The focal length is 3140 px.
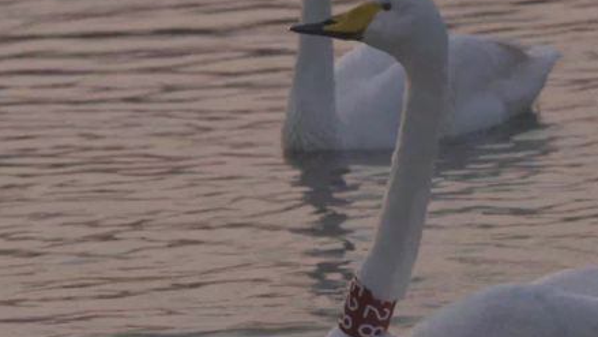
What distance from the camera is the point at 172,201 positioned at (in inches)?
602

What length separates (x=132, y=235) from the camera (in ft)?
47.6

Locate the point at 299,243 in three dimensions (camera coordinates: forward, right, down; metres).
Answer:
(14.34, 0.00, 0.34)

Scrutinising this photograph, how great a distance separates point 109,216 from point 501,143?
2.95 metres

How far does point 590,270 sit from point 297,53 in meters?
5.62

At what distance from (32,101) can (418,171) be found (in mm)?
6585

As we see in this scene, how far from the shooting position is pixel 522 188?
15.3 m

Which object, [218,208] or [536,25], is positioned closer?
[218,208]

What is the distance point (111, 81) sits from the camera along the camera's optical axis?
18.6m

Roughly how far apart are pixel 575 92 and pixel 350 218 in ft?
11.4

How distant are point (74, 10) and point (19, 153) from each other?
4.24 metres

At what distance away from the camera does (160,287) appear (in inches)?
526

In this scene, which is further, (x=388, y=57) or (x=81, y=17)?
(x=81, y=17)

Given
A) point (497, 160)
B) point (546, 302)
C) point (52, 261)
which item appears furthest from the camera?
point (497, 160)

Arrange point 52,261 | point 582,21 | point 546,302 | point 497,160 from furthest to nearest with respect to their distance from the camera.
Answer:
point 582,21 → point 497,160 → point 52,261 → point 546,302

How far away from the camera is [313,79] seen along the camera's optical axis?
55.3 ft

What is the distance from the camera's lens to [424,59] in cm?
1157

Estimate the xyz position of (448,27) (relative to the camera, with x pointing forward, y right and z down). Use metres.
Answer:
(19.58, 0.93, -0.88)

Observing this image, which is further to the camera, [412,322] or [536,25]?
[536,25]

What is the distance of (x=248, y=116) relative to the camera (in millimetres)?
17508

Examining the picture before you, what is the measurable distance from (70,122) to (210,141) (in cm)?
102

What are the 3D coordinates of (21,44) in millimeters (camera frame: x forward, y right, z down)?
(19661, -1736, -775)

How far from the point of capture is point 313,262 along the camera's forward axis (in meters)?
13.9
